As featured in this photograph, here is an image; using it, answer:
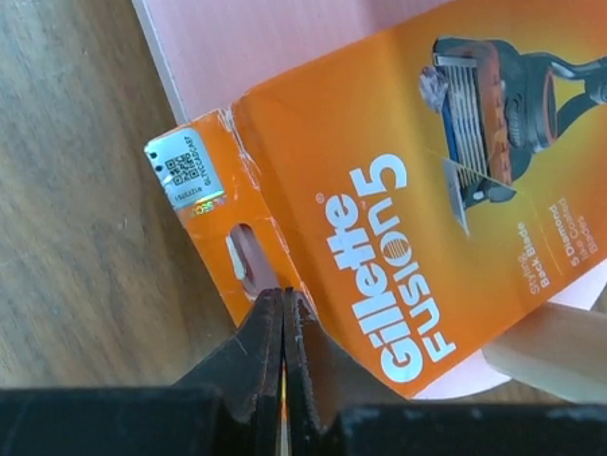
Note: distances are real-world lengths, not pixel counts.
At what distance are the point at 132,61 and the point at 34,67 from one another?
0.030 metres

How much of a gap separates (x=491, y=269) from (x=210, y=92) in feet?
0.331

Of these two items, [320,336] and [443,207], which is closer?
[320,336]

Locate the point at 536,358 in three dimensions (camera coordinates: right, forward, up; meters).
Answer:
(0.075, 0.172, -0.042)

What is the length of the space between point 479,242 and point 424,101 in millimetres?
46

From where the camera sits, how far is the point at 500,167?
6.42 inches

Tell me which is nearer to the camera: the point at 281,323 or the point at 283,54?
the point at 281,323

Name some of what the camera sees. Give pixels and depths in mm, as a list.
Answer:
- wooden shelf post (600, 357): 152 mm
- orange razor pack (493, 175): 163 mm

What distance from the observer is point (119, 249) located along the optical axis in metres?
0.175

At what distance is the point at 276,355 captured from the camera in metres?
0.096

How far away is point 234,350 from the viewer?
0.320 feet

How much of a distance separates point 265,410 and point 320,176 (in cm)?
8.3

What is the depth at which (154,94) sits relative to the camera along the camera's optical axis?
176 mm

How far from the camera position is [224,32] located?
0.508 ft

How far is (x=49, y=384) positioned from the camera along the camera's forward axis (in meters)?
0.169

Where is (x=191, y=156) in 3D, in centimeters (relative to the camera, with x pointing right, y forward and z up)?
(-2.9, 13.9, 1.9)

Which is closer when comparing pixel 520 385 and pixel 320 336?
pixel 320 336

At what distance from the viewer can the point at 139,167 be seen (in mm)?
176
